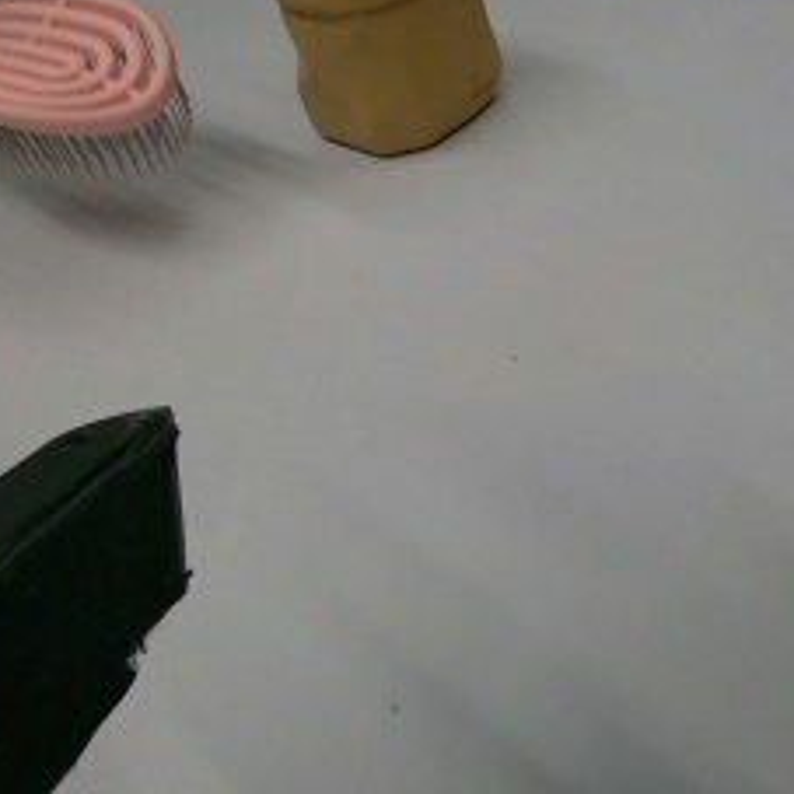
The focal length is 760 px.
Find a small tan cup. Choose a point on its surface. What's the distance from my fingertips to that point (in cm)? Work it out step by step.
Where the fingertips would meet: at (534, 418), depth ≈ 11.2 cm
Small tan cup: at (386, 12), depth ≈ 26.9 cm
Forward = object depth - fingertip depth = 26.9 - 11.2 = 15.7 cm
Right of the fingertips ≈ -4.0 cm
Down from the fingertips ≈ -13.5 cm
Distance = √(forward² + right² + down²) = √(15.7² + (-4.0)² + (-13.5)²) = 21.1 cm
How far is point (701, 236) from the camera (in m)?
0.243
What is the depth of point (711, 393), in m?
0.197
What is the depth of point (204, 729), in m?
0.154
